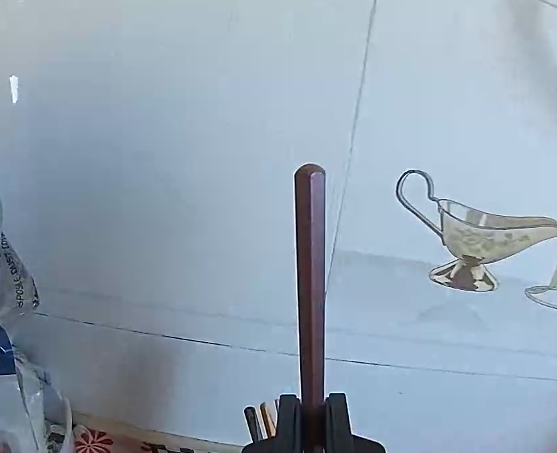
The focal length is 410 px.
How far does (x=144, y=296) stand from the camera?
0.308m

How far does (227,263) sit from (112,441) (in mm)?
253

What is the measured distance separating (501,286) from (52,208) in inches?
13.72

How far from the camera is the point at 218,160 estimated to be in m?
0.262

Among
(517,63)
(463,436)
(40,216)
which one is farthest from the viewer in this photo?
(463,436)

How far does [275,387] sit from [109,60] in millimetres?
285

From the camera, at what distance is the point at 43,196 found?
28.4 cm

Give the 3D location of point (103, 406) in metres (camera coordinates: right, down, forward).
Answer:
(-0.184, 0.175, 0.364)

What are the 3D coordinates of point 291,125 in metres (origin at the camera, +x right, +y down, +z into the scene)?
(0.007, -0.063, 0.250)

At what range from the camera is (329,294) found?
290 millimetres

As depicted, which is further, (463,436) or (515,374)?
(463,436)

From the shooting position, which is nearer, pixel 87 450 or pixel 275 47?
pixel 275 47

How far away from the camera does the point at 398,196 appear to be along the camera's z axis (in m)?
0.258

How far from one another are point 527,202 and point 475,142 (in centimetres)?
5.9

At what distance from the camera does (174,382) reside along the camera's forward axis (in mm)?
340

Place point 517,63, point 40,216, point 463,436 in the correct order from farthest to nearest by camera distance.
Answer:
point 463,436 > point 40,216 > point 517,63

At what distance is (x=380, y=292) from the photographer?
28.5 centimetres

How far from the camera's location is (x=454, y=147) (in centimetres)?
24.1

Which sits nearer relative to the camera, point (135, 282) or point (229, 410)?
point (135, 282)

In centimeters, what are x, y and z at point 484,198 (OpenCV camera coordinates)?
(13.6, -2.3, 25.0)

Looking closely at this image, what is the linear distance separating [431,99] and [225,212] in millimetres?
151

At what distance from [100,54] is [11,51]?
0.278ft

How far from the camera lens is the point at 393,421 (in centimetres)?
33.2
